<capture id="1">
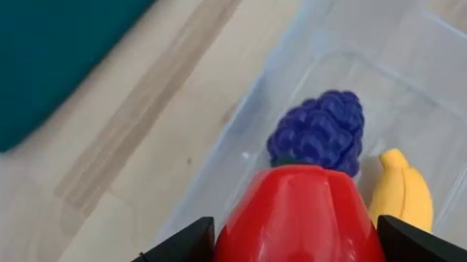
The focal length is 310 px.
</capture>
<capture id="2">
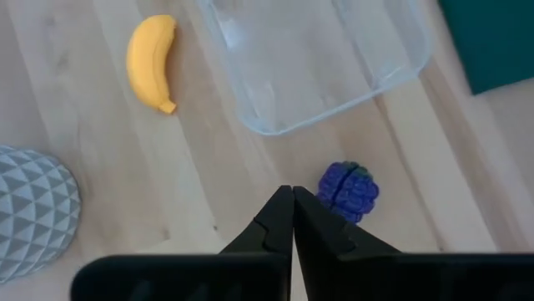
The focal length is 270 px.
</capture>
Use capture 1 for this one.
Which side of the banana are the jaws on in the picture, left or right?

left

